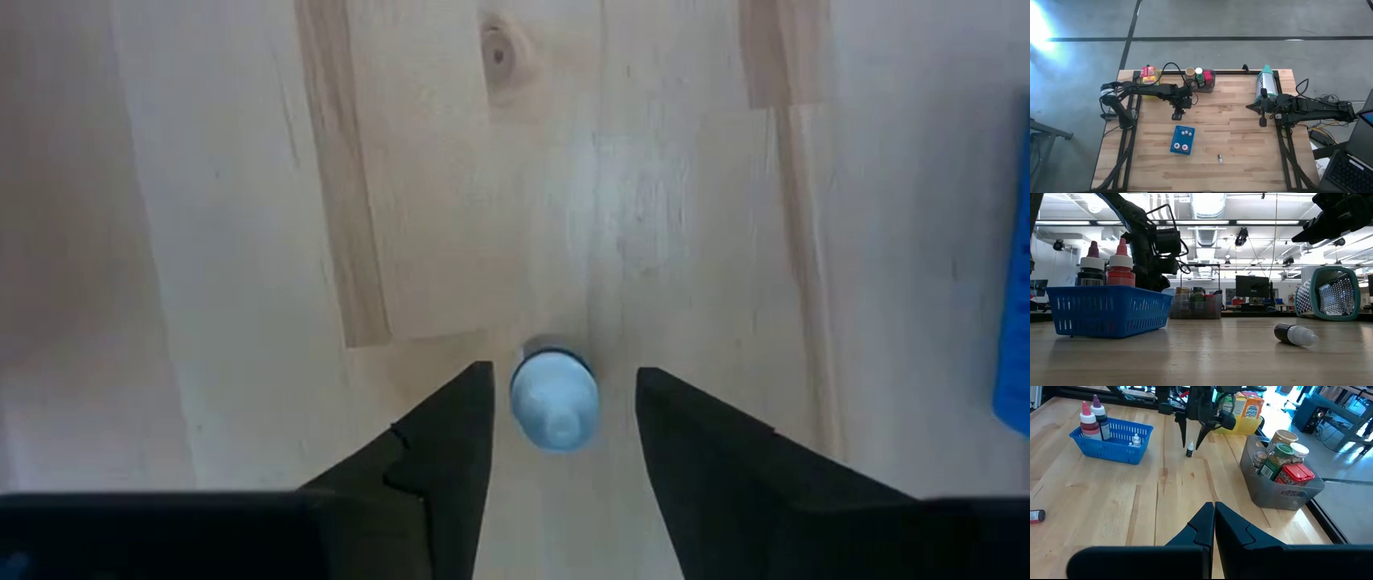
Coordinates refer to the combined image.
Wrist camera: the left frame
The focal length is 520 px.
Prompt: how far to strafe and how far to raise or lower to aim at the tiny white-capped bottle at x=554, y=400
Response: 3 mm left, then 2 mm down

